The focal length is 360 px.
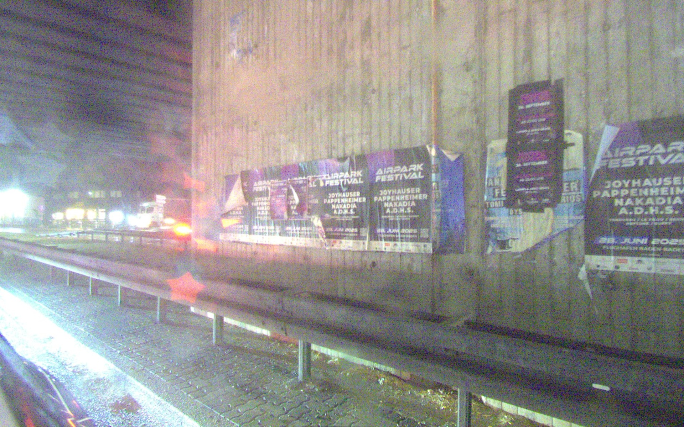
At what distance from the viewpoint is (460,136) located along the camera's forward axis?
2.67m

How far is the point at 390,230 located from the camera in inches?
118

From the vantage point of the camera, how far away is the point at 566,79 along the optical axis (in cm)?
224

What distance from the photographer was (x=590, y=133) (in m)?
2.15

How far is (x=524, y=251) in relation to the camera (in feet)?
7.66

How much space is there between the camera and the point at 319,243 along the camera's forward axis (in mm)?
3499

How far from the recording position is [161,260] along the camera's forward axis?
38.0ft

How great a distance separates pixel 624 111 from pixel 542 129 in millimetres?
410

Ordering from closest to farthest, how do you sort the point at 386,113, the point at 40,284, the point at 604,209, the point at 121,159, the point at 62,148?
the point at 604,209 → the point at 386,113 → the point at 40,284 → the point at 62,148 → the point at 121,159

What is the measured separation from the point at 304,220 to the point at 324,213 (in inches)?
11.6

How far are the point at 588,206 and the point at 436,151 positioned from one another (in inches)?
41.3

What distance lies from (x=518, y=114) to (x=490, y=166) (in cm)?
37

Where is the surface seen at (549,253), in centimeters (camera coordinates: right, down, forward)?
(134, 25, 225)

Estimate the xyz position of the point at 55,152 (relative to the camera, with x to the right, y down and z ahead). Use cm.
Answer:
(-1471, -307, 1861)

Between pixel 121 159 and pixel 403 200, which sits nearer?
pixel 403 200

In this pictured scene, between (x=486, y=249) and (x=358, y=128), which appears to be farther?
(x=358, y=128)

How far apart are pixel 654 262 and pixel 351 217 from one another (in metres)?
2.08

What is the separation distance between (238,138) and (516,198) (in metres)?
3.24

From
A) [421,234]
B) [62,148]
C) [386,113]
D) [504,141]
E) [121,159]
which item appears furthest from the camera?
[121,159]

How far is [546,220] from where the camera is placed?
7.48 feet

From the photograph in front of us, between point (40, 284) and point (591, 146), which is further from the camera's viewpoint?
point (40, 284)

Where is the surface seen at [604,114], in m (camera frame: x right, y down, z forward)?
(1.58, -0.56, 2.09)

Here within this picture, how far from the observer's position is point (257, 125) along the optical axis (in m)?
4.16
